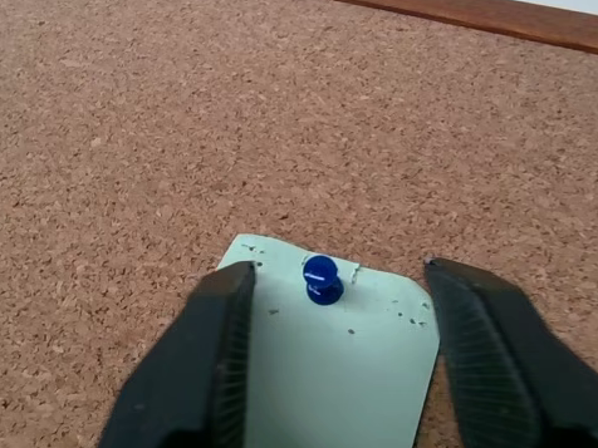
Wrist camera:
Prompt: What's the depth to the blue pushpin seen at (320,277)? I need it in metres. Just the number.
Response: 0.106

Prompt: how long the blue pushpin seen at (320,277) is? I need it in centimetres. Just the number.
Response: 1.1

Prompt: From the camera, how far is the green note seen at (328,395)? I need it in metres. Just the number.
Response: 0.095

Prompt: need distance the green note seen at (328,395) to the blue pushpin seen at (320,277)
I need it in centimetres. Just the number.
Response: 2.5

